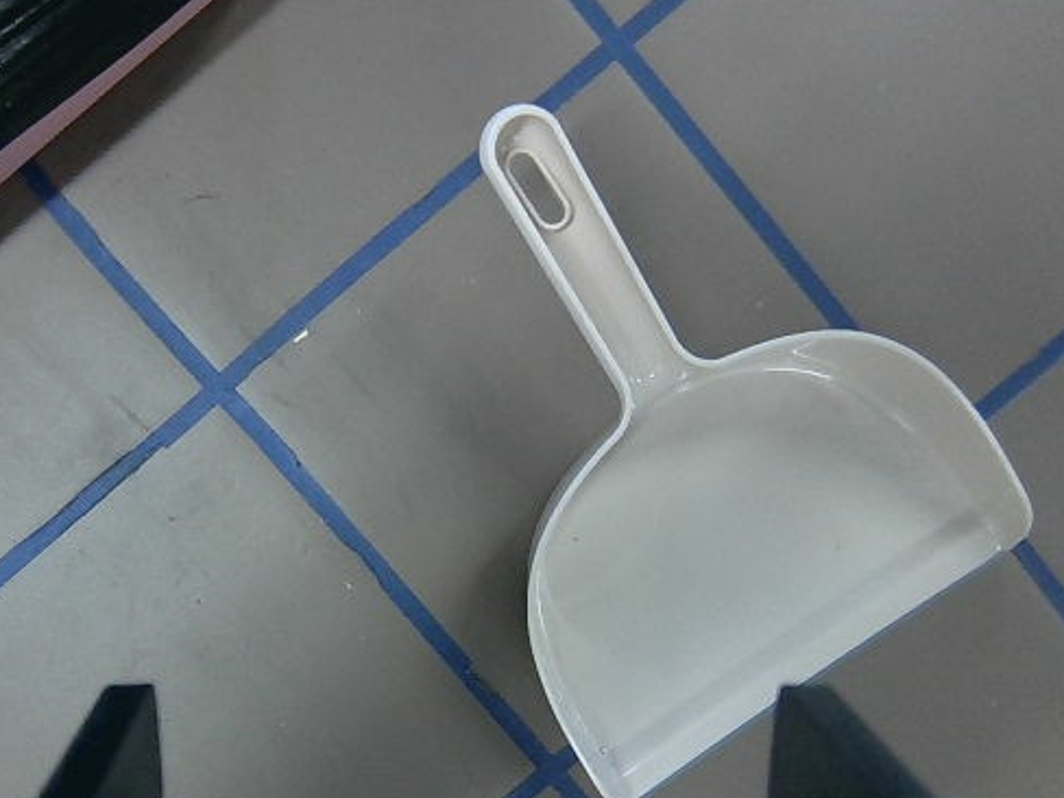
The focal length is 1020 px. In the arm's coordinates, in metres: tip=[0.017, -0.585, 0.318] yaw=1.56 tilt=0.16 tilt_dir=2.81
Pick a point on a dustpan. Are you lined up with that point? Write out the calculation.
Dustpan: at (783, 491)
Going straight down, the gripper lands at: (399, 526)
Offset right in the picture ≈ 0.177 m
Offset up in the picture ≈ 0.014 m
Picture right, in the arm's axes = (cos(yaw), sin(yaw)) = (cos(1.56), sin(1.56)) = (0.011, 1.000)
Picture up, in the arm's axes = (-sin(yaw), cos(yaw)) = (-1.000, 0.011)
Move = offset right × picture right + offset up × picture up = 0.177 × (0.011, 1.000) + 0.014 × (-1.000, 0.011) = (-0.012, 0.177) m
Goal = tip + move = (0.017, -0.585) + (-0.012, 0.177) = (0.005, -0.408) m
Distance to move = √((-0.012)² + 0.177²) = 0.177 m
Lined up (within 0.02 m)? 0.177 ≥ 0.02, so no
